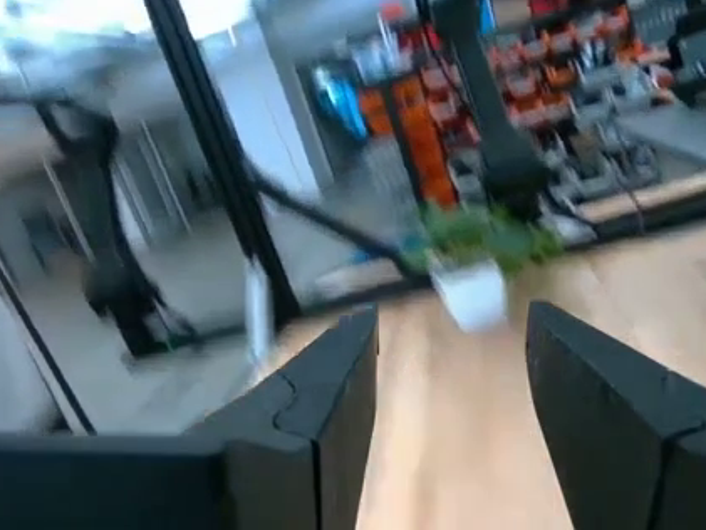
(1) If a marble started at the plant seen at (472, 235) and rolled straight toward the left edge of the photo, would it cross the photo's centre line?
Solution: yes
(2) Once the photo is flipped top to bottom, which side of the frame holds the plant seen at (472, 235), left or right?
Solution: right
